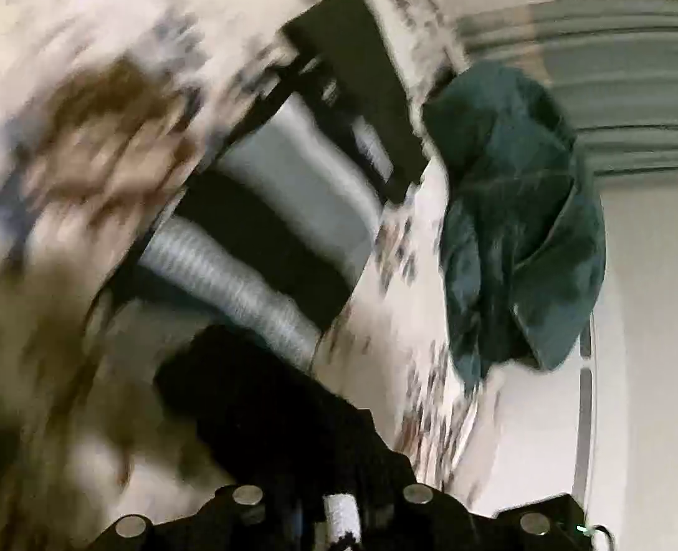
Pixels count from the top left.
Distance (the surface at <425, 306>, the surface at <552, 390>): 64 centimetres
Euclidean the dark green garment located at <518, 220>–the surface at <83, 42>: 91 centimetres
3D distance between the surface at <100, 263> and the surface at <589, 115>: 198 centimetres
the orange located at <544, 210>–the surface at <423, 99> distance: Not visible
